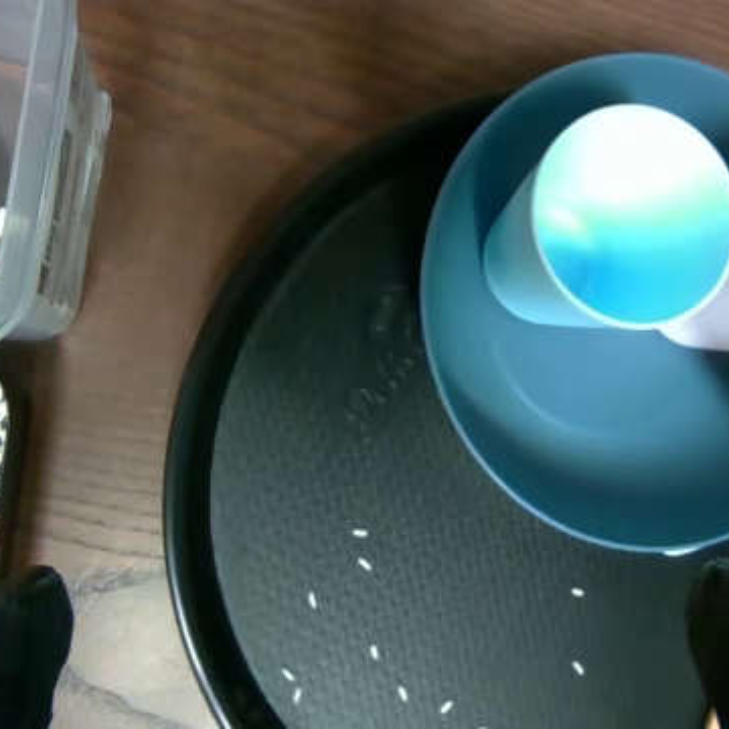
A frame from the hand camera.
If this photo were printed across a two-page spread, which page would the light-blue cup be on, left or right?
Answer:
right
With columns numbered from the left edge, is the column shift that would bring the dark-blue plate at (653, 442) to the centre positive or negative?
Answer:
negative
